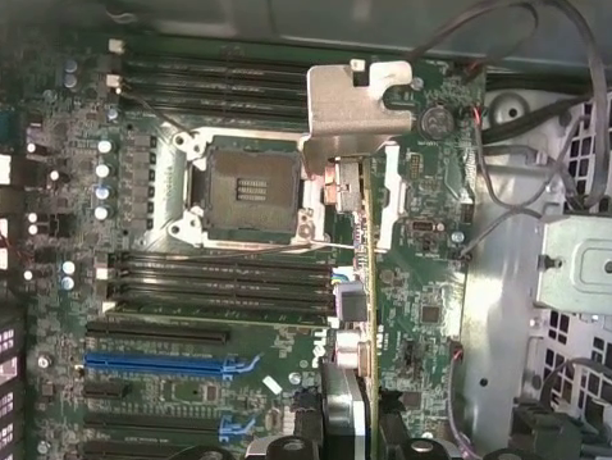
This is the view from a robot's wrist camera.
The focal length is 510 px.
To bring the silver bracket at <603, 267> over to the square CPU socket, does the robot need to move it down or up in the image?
up
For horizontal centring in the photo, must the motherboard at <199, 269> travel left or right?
right
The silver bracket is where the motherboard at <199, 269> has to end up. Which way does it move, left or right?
right
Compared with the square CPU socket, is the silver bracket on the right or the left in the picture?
right
